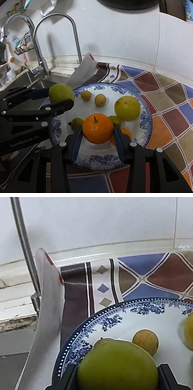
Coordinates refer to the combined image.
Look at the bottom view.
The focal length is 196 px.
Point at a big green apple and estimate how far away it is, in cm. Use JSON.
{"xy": [118, 378], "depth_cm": 9.6}
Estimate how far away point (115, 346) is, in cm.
10.8
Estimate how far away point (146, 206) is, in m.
0.268
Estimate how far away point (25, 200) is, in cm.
22.2
